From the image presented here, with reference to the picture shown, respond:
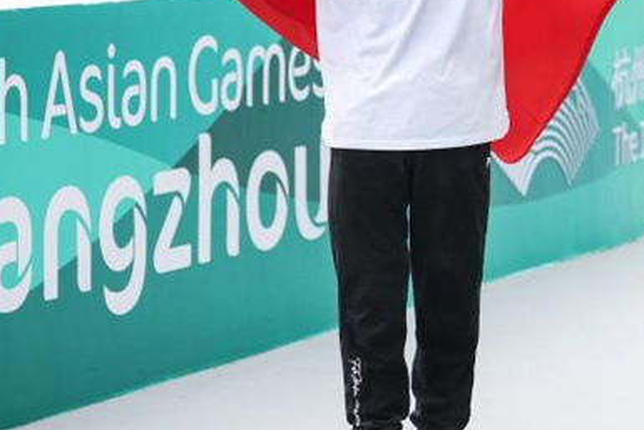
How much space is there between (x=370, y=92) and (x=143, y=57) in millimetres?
2101

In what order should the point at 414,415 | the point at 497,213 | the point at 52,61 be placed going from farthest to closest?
the point at 497,213
the point at 52,61
the point at 414,415

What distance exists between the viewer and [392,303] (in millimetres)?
4757

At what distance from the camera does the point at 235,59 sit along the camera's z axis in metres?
7.17

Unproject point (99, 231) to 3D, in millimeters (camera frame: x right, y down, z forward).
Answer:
(-678, 50, 6475)

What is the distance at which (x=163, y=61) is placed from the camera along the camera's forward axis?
6.78 m

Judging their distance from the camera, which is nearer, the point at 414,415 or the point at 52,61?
the point at 414,415

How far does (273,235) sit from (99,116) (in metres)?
1.11

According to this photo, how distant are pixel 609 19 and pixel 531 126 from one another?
4414mm

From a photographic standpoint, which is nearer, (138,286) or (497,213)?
(138,286)

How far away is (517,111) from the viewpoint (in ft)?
17.4

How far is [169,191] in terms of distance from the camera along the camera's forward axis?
6790 mm

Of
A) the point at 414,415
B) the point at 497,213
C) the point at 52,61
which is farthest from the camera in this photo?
the point at 497,213

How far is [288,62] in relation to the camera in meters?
7.48

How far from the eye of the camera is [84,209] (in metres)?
6.40

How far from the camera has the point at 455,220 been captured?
476 cm

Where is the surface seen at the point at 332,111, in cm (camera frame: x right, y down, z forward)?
(2, -24, 481)

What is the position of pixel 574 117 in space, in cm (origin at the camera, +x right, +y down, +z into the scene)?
(113, -43, 944)

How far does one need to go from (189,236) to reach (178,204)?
0.43 ft

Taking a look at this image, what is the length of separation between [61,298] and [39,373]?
0.77 feet

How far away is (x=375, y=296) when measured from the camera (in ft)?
15.6

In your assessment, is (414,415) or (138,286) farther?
(138,286)

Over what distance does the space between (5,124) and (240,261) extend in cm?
136
